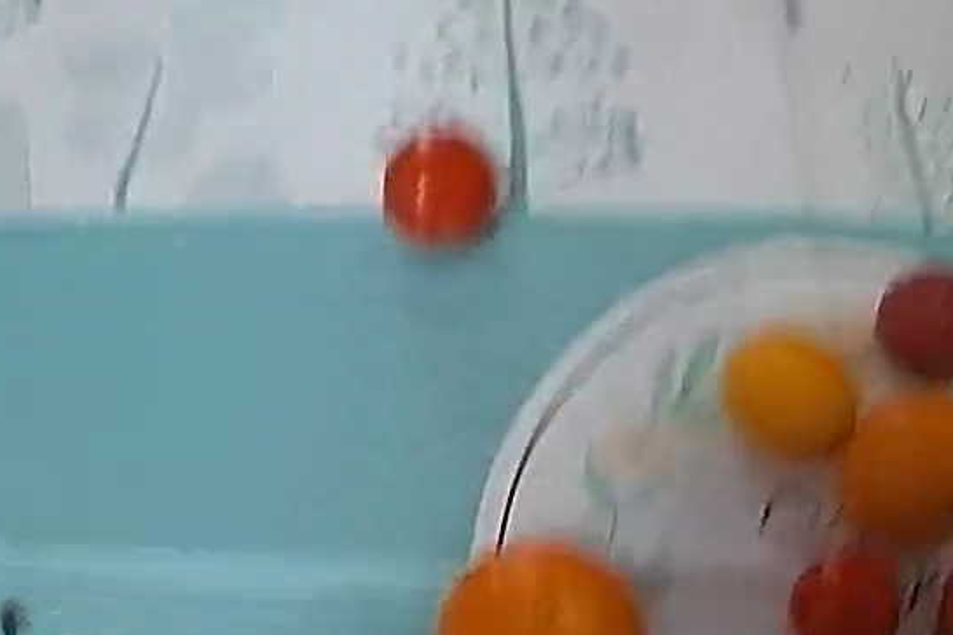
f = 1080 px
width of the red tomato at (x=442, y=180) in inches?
1.3

